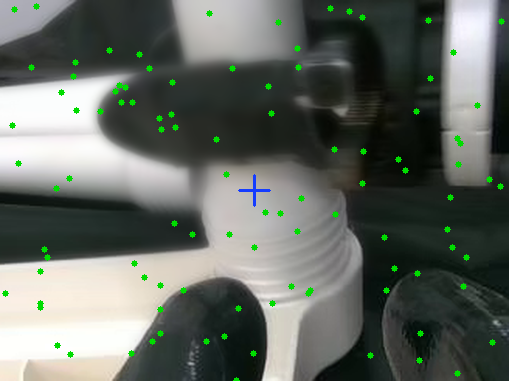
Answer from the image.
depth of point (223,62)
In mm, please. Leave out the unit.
161

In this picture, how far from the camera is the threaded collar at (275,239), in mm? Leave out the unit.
199

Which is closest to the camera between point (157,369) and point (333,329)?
point (157,369)

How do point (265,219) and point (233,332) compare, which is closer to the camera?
point (233,332)

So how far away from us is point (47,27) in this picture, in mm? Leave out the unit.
612

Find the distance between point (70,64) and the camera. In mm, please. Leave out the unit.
535

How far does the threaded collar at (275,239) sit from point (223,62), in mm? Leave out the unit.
62

